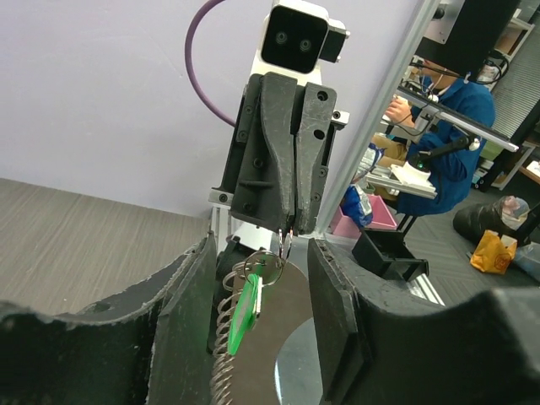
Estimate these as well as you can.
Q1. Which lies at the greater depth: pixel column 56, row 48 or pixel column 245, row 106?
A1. pixel column 56, row 48

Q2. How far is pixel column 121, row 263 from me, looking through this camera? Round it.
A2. about 62 centimeters

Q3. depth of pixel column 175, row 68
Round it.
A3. about 67 centimeters

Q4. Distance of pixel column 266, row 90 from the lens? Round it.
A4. about 21 centimeters

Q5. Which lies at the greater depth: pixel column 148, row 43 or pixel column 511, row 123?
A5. pixel column 511, row 123

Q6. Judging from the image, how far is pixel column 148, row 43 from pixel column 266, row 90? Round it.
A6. about 54 centimeters

